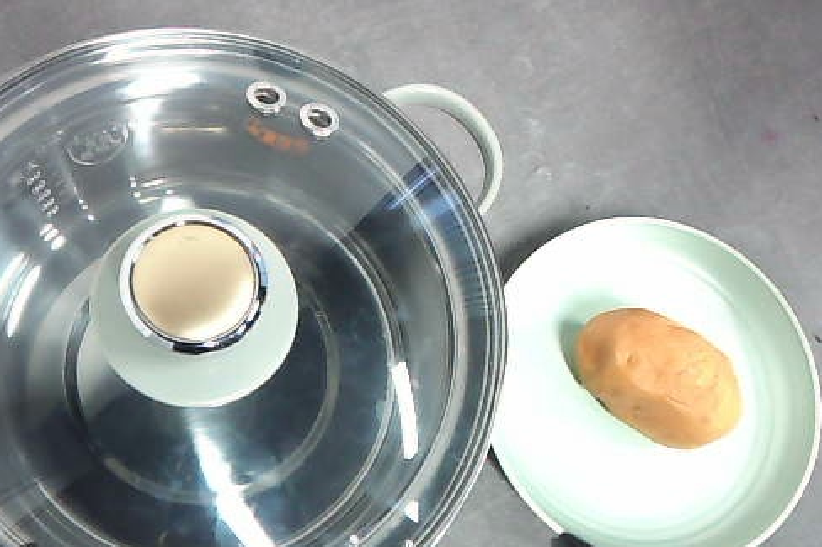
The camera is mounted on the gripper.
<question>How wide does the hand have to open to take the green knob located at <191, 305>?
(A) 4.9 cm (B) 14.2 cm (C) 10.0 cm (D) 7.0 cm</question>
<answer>(D) 7.0 cm</answer>
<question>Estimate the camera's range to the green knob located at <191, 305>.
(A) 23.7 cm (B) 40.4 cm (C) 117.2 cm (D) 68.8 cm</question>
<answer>(A) 23.7 cm</answer>
